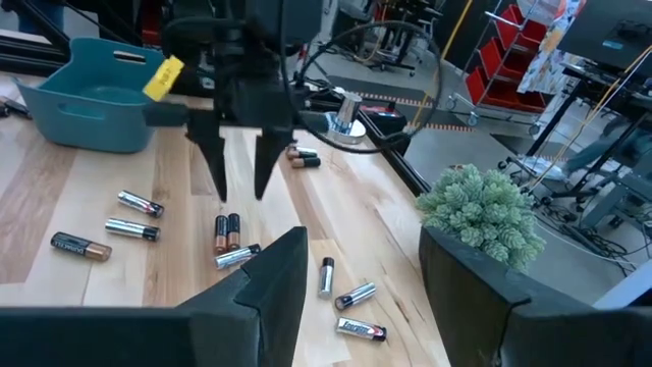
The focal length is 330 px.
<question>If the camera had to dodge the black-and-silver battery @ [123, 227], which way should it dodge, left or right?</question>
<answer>right</answer>
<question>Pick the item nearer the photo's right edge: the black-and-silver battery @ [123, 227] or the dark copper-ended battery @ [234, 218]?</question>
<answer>the dark copper-ended battery</answer>
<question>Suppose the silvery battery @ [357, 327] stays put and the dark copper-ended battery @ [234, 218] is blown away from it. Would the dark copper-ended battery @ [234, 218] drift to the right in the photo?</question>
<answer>no</answer>
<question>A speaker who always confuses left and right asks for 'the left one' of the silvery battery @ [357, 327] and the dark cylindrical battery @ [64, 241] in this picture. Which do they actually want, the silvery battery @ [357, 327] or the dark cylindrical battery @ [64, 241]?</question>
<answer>the silvery battery</answer>
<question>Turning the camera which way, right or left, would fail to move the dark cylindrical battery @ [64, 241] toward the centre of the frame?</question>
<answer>right</answer>
